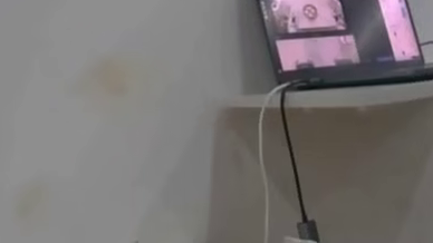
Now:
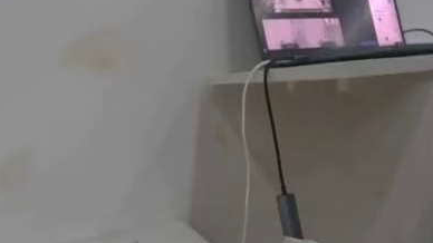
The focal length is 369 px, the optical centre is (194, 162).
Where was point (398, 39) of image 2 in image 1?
[415, 53]
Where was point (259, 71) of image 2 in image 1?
[276, 96]
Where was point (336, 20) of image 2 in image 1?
[351, 38]
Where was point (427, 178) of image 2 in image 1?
out of view
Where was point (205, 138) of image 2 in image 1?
[221, 160]
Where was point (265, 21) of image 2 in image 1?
[278, 42]
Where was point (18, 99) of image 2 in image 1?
[35, 129]
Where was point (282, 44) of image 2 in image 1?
[297, 64]
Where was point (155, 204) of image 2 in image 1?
[172, 228]
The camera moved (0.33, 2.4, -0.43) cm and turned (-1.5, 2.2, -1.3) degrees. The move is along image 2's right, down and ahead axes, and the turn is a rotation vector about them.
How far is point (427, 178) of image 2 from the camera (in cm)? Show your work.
Same point in image 1: out of view, so can't triangulate
Depth by eye ≈ 96.5 cm
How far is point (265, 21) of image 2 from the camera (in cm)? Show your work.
Same point in image 1: (278, 42)
Lens distortion: small
With the camera's turn undone = (278, 42) rotated by (1.5, -2.2, 1.3) degrees = (267, 34)
Shift in y = 34 - 21 = 13 px
Pixels from centre = 34 - 162 = -128 px
Depth = (focal length × move down - pixels from centre × move ahead) / shift = (369 × 2.4 - (-128) × (-0.43)) / 13 = (885.6 - 55.04) / 13 = 830.56 / 13 = 63.9 cm
